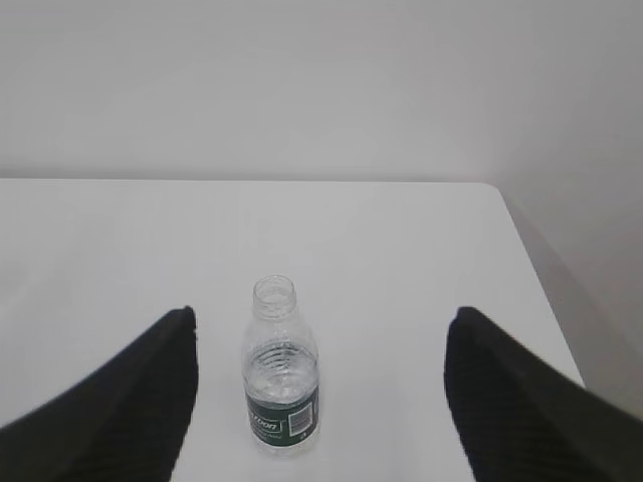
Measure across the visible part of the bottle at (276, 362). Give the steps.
Real size ≈ 5.6 cm
Endpoints: (243, 362), (317, 362)
Size in the image = 317 − 243 = 74 px
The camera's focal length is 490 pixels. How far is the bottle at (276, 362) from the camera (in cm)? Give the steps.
Depth = focal length × real size ÷ size in the image = 490 × 5.6 ÷ 74 = 37.1 cm
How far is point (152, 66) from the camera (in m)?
0.662
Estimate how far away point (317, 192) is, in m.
0.738
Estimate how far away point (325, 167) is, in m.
0.762
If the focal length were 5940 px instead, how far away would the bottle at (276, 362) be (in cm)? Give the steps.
Depth = focal length × real size ÷ size in the image = 5940 × 5.6 ÷ 74 = 449.5 cm
